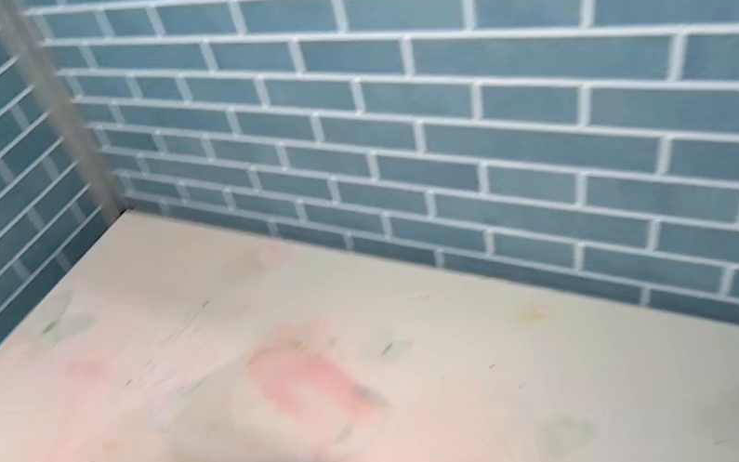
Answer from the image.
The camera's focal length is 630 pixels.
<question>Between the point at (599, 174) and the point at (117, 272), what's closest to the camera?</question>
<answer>point at (599, 174)</answer>
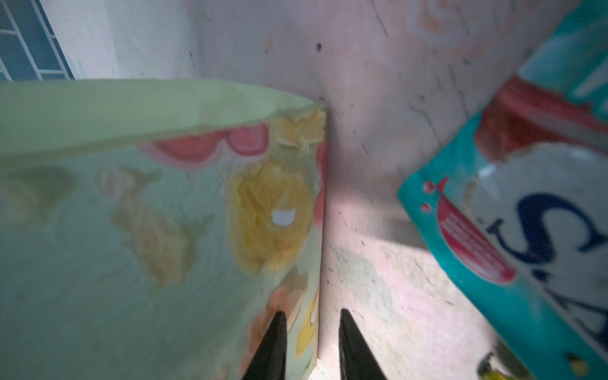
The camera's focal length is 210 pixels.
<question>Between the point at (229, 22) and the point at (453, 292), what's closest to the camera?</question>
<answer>point at (453, 292)</answer>
